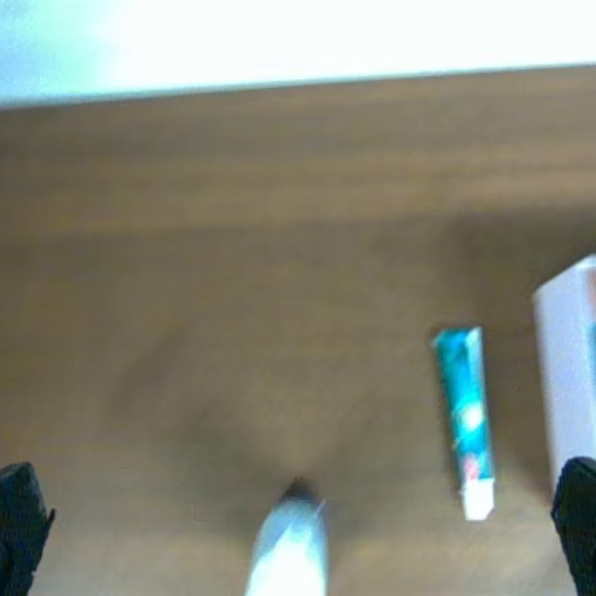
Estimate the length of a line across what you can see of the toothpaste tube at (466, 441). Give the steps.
True size ~ 15.4 cm
Opposite edges: (456, 331), (473, 518)
Size in pixels = sqrt((473 - 456)**2 + (518 - 331)**2) = 188 px
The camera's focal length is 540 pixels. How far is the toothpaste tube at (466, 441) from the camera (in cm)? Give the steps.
Depth = focal length * true size / size in pixels = 540 * 15.4 / 188 = 44.2 cm
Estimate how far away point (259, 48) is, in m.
0.491
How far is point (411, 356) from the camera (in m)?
0.468
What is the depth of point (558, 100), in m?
0.511
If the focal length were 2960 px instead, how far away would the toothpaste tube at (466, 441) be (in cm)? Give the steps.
Depth = focal length * true size / size in pixels = 2960 * 15.4 / 188 = 242.5 cm
